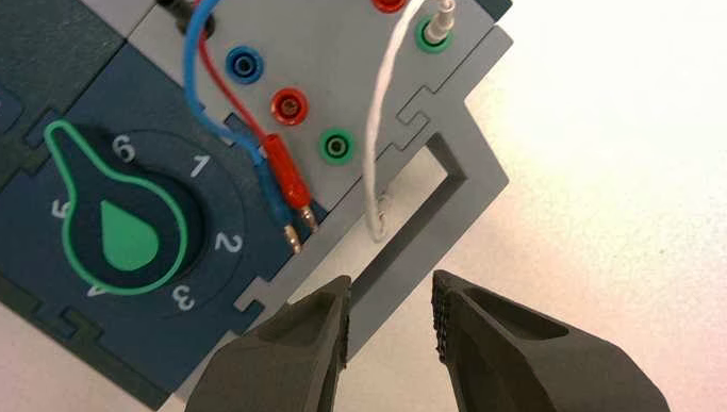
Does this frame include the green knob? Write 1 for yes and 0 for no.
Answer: 1
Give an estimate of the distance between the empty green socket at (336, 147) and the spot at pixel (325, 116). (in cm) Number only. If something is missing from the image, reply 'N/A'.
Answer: 1.3
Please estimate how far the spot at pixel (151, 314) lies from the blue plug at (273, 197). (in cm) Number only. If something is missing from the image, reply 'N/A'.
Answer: 7.0
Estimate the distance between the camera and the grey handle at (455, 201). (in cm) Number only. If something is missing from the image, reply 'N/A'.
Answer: 18.3
